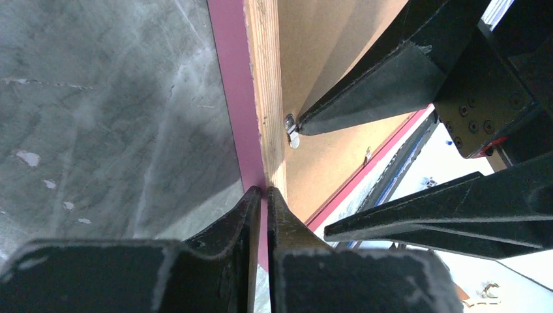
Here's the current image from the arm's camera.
**Which lies at a shorter distance from the camera: the spot at pixel (540,180) or the spot at pixel (475,32)?**
The spot at pixel (540,180)

**Please tell me the depth of the spot at pixel (531,147) as seen from the camera.**
12.0 cm

**How far into the scene is the spot at pixel (126,210), counting from the camera?**
11.1 cm

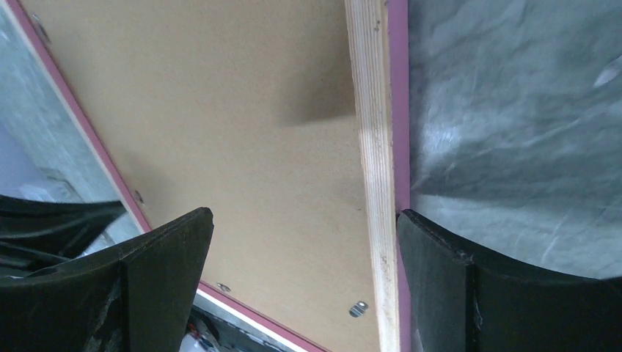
**Which lies at a shorter distance from the camera: the spot at pixel (530,210) or the spot at pixel (182,213)?**
The spot at pixel (530,210)

**Please tell me the depth of the spot at pixel (177,214) as seen from the camera.**
33.0 cm

**How far into the scene is the spot at pixel (358,194), counting from the camera?**
17.4 cm

